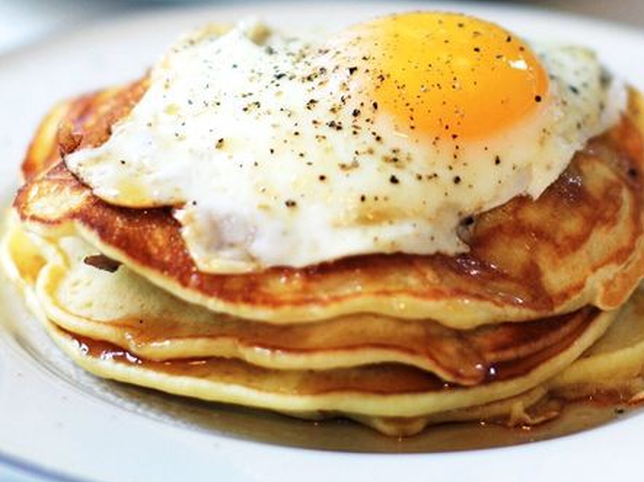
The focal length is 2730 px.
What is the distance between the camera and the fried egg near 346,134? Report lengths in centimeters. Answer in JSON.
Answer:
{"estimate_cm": 50.9}
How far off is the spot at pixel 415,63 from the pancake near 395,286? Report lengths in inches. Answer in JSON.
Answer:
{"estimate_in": 2.0}
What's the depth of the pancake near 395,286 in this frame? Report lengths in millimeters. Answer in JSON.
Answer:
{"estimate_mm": 491}
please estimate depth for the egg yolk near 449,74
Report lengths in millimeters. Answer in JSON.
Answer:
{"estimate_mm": 521}
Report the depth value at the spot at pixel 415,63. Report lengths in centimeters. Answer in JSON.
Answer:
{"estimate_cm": 52.4}
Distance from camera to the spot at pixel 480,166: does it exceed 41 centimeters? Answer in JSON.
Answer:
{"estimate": true}
